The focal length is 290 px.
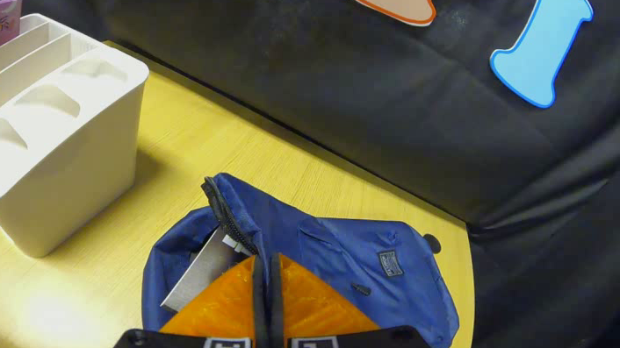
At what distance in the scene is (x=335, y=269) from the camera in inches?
13.92

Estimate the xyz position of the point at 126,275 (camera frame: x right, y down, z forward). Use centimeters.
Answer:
(-21.6, 15.0, 27.1)

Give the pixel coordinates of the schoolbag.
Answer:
(339, 259)

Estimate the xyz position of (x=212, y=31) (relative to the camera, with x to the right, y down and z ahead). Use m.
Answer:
(-0.166, -0.285, 0.416)

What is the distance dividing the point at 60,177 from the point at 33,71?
19.3 centimetres

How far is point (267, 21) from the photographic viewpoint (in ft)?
1.255

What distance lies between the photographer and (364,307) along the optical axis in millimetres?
323

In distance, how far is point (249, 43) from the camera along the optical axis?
421 millimetres

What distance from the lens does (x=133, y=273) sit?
277 millimetres

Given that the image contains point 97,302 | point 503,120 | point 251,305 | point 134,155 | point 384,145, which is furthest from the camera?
point 384,145

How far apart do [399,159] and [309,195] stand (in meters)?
0.196

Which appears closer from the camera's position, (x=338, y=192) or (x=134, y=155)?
(x=134, y=155)

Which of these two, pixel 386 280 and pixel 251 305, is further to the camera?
pixel 386 280

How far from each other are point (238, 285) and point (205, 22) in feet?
1.589

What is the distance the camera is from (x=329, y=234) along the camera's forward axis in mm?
384

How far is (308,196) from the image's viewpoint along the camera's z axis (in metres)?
0.501

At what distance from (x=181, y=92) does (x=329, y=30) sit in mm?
349

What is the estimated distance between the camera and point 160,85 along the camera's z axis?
51.4 cm
